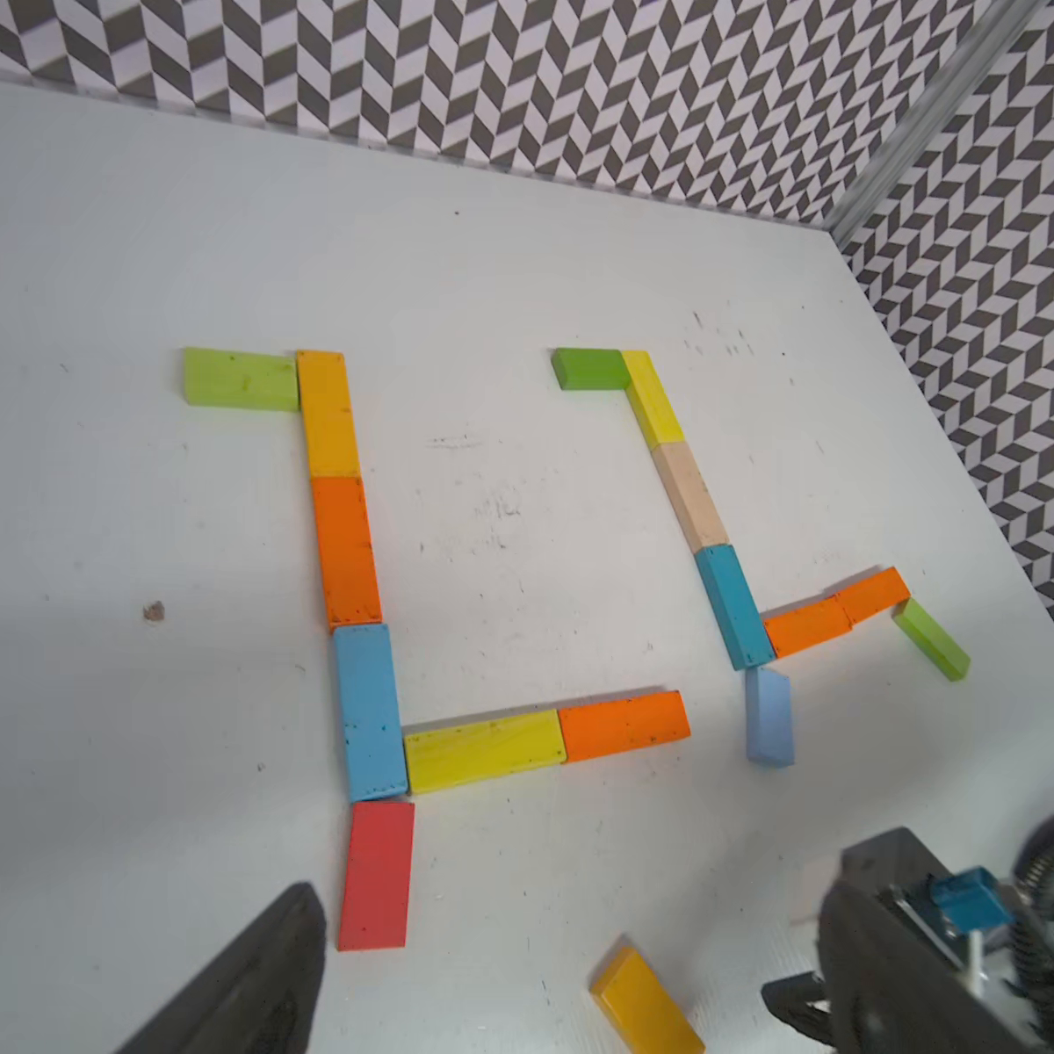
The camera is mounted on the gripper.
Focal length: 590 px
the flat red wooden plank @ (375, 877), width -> 0.031 meters
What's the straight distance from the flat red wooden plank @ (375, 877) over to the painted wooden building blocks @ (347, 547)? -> 0.163 meters
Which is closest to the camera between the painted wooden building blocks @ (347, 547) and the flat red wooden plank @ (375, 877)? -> the flat red wooden plank
